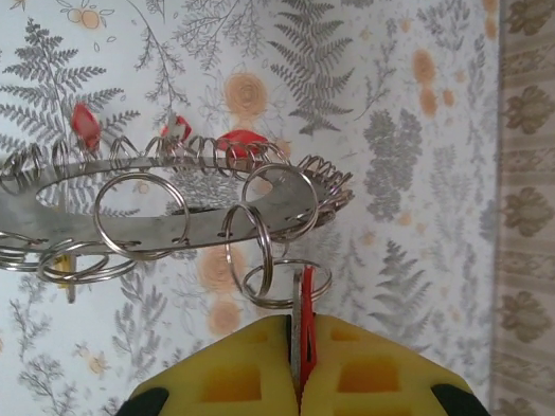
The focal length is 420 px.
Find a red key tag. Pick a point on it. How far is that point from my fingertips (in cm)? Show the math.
Where the fingertips would meet: at (298, 338), depth ≈ 9.3 cm
Red key tag: at (84, 123), depth ≈ 28.8 cm
Forward = object depth - fingertip depth = 28.8 - 9.3 = 19.5 cm
Right of the fingertips ≈ -14.7 cm
Down from the fingertips ≈ -7.6 cm
Straight-line distance = √(forward² + right² + down²) = √(19.5² + (-14.7)² + (-7.6)²) = 25.6 cm
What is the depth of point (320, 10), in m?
0.403
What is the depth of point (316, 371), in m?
0.068
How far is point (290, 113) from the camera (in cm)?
38.2
